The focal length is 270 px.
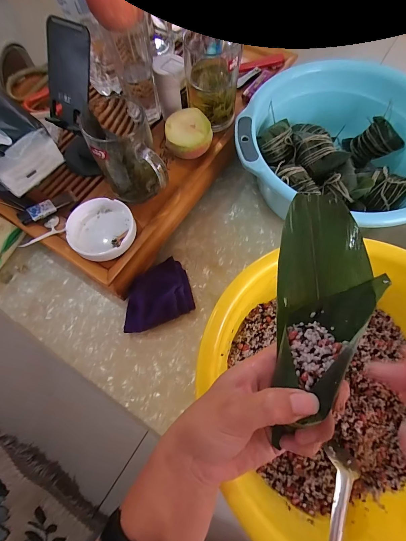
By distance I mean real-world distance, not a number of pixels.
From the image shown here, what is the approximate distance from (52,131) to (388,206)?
529mm

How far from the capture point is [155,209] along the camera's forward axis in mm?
391

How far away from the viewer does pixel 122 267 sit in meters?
0.354

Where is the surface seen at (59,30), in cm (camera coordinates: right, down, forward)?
(-17.0, -28.4, 31.9)

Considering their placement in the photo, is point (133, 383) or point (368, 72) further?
point (368, 72)

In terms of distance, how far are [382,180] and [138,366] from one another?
0.442 m

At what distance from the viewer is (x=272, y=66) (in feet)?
1.645

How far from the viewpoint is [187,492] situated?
0.198 metres

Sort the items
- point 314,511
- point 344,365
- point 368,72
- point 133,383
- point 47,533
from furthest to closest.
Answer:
point 47,533 → point 368,72 → point 133,383 → point 314,511 → point 344,365

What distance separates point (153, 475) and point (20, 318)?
0.317 metres

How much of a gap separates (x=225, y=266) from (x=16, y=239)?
33.7cm

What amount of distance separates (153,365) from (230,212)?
0.912 ft

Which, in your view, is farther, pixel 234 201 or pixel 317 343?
pixel 234 201

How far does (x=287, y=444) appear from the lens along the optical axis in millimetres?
198

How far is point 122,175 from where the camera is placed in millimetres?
350

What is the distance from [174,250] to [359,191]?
0.281 metres

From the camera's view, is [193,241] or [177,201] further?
[193,241]

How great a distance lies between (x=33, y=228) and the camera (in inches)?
14.92

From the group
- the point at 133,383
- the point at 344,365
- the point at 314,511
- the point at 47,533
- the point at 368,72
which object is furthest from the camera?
the point at 47,533

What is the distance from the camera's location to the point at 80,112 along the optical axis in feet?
1.184

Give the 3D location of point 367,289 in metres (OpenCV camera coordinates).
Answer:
(0.122, 0.014, 0.201)

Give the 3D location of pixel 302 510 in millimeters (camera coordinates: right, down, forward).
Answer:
(103, 247, 276)

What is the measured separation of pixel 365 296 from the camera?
0.199m
